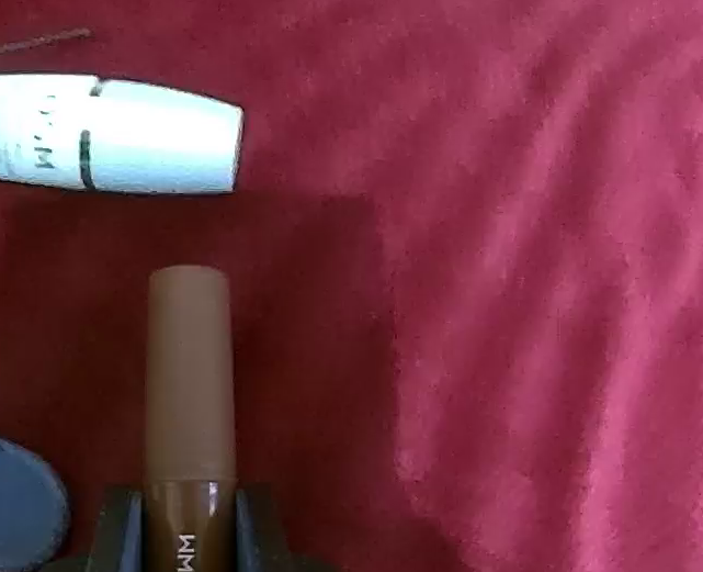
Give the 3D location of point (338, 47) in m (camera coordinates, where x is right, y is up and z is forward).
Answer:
(-0.001, 0.066, 0.179)

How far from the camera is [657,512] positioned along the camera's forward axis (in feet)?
0.511

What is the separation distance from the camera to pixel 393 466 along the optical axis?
14.4 centimetres

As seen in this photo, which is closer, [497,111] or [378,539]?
[378,539]

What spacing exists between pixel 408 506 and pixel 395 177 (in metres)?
0.079

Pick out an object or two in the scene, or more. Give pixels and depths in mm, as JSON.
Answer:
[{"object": "white tube", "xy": [90, 135], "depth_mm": 132}, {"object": "brown tube", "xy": [189, 448], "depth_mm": 108}, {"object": "red velvet seat", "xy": [586, 283], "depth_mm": 171}, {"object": "blue key fob", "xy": [8, 503], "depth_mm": 120}]

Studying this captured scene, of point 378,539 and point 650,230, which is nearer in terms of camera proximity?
point 378,539

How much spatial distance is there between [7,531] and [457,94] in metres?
0.157

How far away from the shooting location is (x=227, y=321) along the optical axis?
0.405ft

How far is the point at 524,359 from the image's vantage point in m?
0.159

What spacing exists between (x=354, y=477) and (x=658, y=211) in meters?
0.120

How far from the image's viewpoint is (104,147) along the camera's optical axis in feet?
0.436

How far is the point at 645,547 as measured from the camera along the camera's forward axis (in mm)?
152

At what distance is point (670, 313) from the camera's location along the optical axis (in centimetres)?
17.6

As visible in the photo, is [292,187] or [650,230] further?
[650,230]

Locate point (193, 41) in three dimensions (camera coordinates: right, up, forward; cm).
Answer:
(-4.0, 6.7, 17.1)

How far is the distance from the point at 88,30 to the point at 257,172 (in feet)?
0.213

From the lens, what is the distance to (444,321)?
0.518 ft
